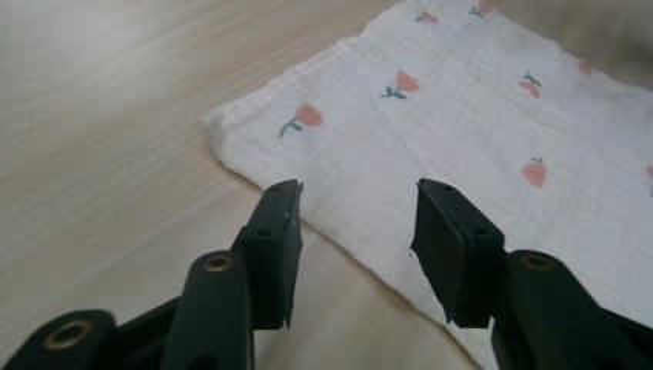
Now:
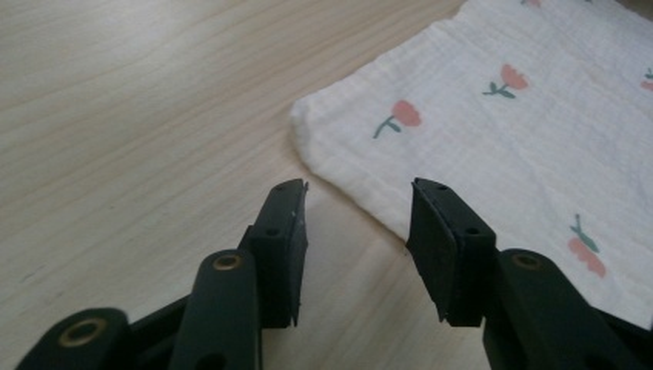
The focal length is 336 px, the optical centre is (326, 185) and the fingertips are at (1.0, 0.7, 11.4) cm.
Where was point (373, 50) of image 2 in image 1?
[285, 65]
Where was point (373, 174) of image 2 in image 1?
[277, 166]
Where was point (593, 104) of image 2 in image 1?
[476, 101]
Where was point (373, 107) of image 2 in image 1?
[280, 111]
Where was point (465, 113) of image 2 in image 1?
[362, 113]
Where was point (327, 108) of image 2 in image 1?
[240, 115]
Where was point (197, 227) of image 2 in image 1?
[125, 216]
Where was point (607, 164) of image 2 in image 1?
[480, 149]
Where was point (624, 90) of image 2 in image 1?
[501, 88]
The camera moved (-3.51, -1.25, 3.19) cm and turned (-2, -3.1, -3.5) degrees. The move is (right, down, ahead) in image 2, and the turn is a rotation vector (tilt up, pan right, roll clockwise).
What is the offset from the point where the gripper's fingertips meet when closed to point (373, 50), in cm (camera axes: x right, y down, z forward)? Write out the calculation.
In image 1: (285, 65)
Lens distortion: small
With the camera's turn undone = (285, 65) rotated by (2, 3.1, 3.5) degrees = (311, 50)
Disparity in x = 311 - 373 = -62 px
Pixels from centre = 311 - 326 = -15 px
Depth = (focal length * move right - pixels from centre * move ahead) / disparity = (336 * (-3.51) - (-15) * 3.19) / (-62) = (-1179.36 - (-47.85)) / (-62) = -1131.51 / (-62) = 18.3 cm
Right of the camera = (x - centre x) * depth / focal length = (373 - 326) * 18.3 / 336 = 2.6 cm
Down from the camera = (y - centre y) * depth / focal length = (50 - 185) * 18.3 / 336 = -7.4 cm
From the fingertips = (right, down, depth) - fingertips = (2.6, -7.4, 18.3) - (1.0, 0.7, 11.4) = (1.6, -8.1, 6.9) cm
Between the fingers? no
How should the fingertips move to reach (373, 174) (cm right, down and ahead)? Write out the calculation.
In image 1: (277, 166)
Lens distortion: small
With the camera's turn undone = (277, 166) rotated by (2, 3.1, 3.5) degrees = (297, 152)
Disparity in x = 297 - 373 = -76 px
Pixels from centre = 297 - 326 = -29 px
Depth = (focal length * move right - pixels from centre * move ahead) / disparity = (336 * (-3.51) - (-29) * 3.19) / (-76) = (-1179.36 - (-92.51)) / (-76) = -1086.85 / (-76) = 14.3 cm
Right of the camera = (x - centre x) * depth / focal length = (373 - 326) * 14.3 / 336 = 2.0 cm
Down from the camera = (y - centre y) * depth / focal length = (174 - 185) * 14.3 / 336 = -0.5 cm
From the fingertips = (right, down, depth) - fingertips = (2.0, -0.5, 14.3) - (1.0, 0.7, 11.4) = (1.0, -1.2, 2.9) cm
Between the fingers? no
